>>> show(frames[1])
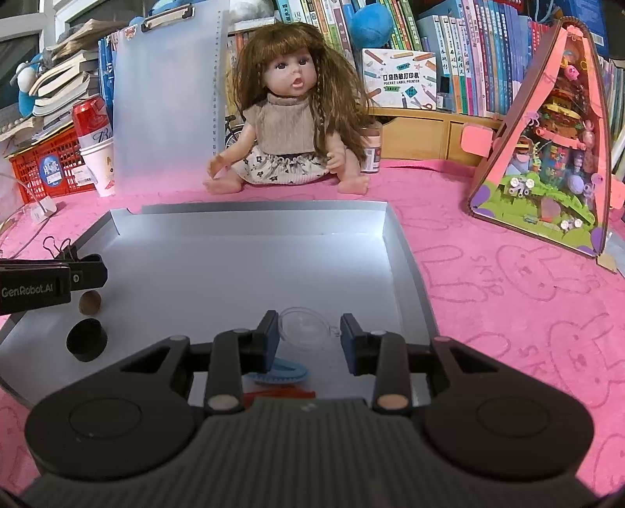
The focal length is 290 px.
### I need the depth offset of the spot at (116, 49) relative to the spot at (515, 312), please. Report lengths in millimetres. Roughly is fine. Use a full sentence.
Taking the spot at (515, 312) as the reference, the spot at (116, 49) is farther away by 168 millimetres.

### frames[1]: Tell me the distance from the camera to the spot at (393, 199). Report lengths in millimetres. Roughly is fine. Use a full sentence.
Measured from the camera, the spot at (393, 199) is 338 millimetres away.

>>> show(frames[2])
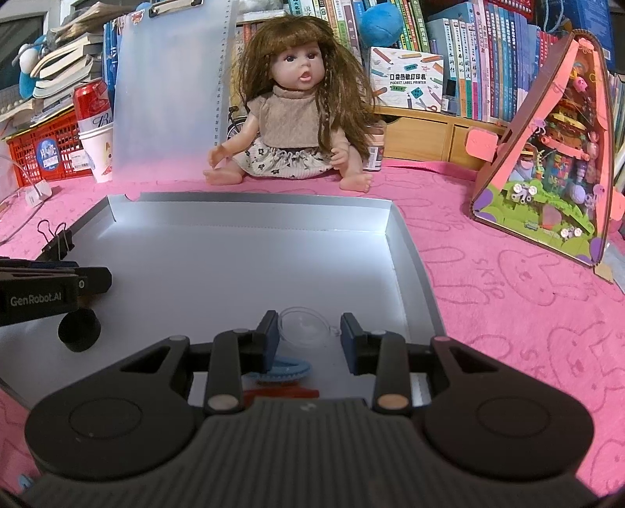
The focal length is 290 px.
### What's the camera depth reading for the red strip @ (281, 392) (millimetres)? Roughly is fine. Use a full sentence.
Measured from the camera, the red strip @ (281, 392) is 133 millimetres away.

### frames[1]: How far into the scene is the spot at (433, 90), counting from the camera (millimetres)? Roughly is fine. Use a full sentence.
Along the camera's viewing axis, the spot at (433, 90) is 381 millimetres out.

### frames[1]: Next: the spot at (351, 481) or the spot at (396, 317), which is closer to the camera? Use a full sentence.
Of the spot at (351, 481) and the spot at (396, 317), nearest the camera position is the spot at (351, 481).

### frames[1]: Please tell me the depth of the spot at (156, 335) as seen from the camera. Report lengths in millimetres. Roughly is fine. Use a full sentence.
Looking through the camera, the spot at (156, 335) is about 175 millimetres away.

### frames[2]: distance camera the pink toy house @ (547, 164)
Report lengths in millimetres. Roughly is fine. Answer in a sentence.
The distance between the camera and the pink toy house @ (547, 164) comes out to 226 millimetres.

